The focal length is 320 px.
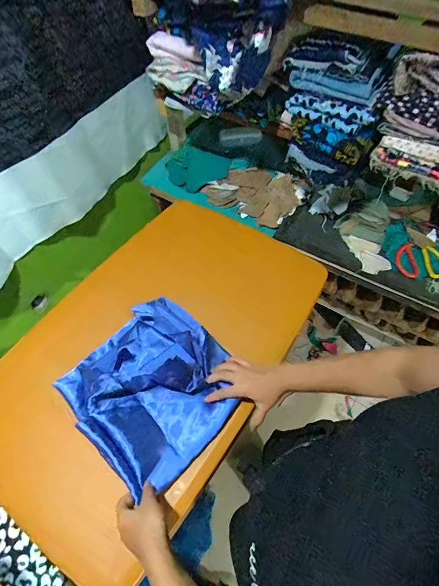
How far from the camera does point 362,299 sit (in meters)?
1.05

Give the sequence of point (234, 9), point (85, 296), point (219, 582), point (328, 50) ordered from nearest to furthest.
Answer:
point (234, 9), point (328, 50), point (85, 296), point (219, 582)

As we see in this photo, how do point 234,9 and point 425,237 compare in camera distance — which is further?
point 425,237

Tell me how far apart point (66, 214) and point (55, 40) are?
0.44 meters

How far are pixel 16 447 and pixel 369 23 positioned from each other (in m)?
1.10

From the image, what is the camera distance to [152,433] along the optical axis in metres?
0.56

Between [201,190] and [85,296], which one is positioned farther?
[201,190]

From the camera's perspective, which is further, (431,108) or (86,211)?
(86,211)

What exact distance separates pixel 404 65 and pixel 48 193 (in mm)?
918

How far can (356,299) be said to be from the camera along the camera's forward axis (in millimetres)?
1060

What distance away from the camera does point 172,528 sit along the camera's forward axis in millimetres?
496

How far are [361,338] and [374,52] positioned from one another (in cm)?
111.3

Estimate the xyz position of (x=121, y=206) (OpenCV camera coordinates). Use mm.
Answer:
(-358, -317, 1166)

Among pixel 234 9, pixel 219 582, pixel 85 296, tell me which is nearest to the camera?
pixel 234 9

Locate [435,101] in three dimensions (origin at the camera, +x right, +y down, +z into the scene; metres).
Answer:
(0.426, -0.377, 0.630)

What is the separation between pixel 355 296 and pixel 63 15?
108.6 cm

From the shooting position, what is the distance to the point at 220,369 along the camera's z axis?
1.972 ft

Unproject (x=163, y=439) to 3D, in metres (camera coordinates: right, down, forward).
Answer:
(-0.097, 0.254, 0.556)

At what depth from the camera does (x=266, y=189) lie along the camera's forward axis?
1.05 metres

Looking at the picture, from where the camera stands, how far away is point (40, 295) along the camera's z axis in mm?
1071

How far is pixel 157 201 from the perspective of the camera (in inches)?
46.05

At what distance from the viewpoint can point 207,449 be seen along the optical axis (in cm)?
57.5

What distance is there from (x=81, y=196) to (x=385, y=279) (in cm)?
94.6
